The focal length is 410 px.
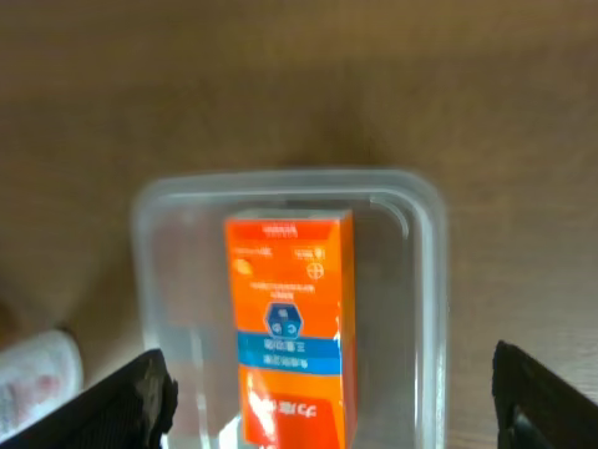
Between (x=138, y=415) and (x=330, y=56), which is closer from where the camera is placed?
(x=138, y=415)

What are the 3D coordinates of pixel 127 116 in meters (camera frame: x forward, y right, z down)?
(0.296, -0.124, -0.078)

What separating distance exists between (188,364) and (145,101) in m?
0.198

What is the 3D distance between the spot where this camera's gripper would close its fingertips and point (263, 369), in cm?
15.7

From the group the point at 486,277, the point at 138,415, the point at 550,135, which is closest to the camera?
the point at 138,415

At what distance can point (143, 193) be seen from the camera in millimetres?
302

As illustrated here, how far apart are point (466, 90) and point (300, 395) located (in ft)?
0.660

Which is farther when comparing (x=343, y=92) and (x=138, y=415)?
(x=343, y=92)

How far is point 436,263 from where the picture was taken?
0.808 feet

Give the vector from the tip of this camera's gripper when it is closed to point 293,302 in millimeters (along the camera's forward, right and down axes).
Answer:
(133, -6, 9)

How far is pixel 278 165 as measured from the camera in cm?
26.7

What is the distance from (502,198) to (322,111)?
120 millimetres

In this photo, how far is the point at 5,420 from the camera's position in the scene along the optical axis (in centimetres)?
28.6

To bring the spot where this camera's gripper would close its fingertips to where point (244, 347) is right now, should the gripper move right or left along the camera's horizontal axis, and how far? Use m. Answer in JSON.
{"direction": "left", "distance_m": 0.035}

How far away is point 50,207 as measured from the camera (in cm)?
33.0

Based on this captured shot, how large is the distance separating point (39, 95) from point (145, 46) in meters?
0.102

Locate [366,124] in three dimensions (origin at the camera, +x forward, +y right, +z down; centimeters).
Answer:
(24.6, 4.2, -6.2)

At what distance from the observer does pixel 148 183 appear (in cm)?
29.9

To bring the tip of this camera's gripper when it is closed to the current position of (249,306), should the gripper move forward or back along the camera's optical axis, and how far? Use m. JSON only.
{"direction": "forward", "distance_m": 0.142}

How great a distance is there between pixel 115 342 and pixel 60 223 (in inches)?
4.12

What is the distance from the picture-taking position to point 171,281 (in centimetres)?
30.6

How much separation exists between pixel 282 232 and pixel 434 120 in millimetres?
111

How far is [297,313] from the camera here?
0.228 meters

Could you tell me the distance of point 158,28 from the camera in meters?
0.278

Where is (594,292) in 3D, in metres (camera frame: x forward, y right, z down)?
(0.223, 0.169, 0.039)

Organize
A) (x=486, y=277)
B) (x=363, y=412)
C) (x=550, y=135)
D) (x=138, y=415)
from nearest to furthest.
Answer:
(x=138, y=415) < (x=550, y=135) < (x=486, y=277) < (x=363, y=412)

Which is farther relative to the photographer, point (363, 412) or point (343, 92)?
point (363, 412)
